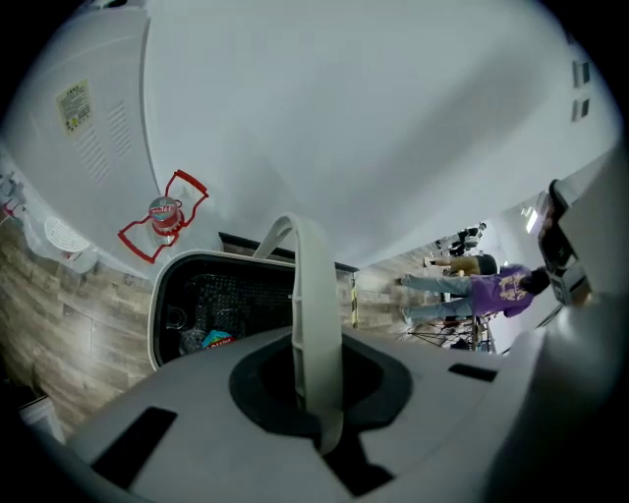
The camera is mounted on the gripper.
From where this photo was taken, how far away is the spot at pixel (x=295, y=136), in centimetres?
27.6cm
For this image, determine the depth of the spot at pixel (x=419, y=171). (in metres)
0.332m
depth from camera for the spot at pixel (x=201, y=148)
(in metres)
0.275m
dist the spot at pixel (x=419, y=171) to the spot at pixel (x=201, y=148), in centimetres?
57.6cm
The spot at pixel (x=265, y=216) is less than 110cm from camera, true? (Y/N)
Y
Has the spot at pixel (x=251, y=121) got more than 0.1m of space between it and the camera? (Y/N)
Y
